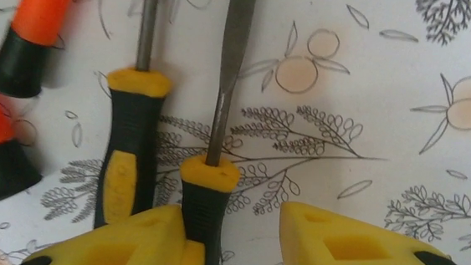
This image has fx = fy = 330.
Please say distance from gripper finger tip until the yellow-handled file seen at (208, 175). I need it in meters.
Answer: 0.015 m
